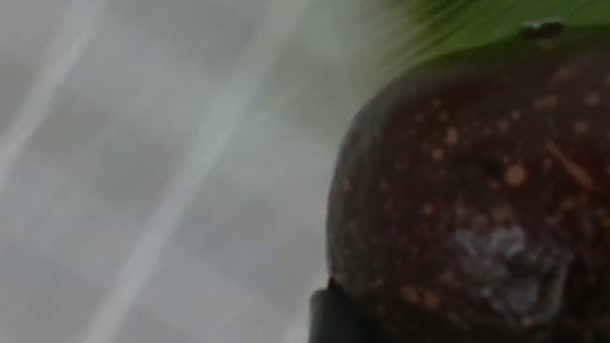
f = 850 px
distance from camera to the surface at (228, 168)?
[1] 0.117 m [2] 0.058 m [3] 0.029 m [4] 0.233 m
4
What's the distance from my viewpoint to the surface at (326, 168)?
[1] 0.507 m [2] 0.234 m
2
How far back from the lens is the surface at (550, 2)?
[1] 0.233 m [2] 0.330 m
1
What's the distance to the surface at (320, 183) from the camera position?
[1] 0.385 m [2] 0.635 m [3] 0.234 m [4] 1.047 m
3
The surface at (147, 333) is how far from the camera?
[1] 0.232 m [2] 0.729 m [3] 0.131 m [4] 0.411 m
1
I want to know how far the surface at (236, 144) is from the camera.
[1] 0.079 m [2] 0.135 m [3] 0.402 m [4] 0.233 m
4
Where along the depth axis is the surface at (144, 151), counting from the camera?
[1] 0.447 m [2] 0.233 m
2
